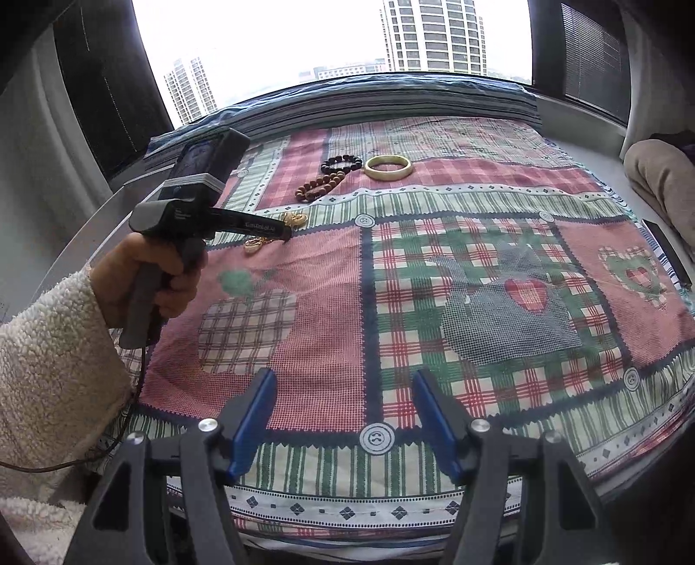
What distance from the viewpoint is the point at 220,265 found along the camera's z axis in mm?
309

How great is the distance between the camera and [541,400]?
0.147m

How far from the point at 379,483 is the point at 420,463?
2.9 centimetres

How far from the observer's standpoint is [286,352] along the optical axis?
0.214 metres

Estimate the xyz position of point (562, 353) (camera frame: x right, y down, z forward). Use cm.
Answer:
(18.1, 4.4, 16.2)

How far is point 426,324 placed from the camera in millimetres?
211

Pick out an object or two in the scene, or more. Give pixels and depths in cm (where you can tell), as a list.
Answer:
- gold jewelry (295, 219): 32.6 cm
- fleecy sleeve (48, 361)

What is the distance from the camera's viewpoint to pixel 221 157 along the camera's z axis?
7.35 inches

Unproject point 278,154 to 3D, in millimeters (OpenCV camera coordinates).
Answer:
(-142, -319, 510)

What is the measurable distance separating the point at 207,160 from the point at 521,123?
72.6 centimetres

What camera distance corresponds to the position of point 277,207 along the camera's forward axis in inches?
14.44

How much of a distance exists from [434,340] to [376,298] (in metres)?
0.062

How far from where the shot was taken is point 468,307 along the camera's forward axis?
208mm

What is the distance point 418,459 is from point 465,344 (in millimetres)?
94

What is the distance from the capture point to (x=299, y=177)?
16.66 inches

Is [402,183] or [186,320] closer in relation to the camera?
[186,320]

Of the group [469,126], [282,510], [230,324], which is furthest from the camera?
[469,126]
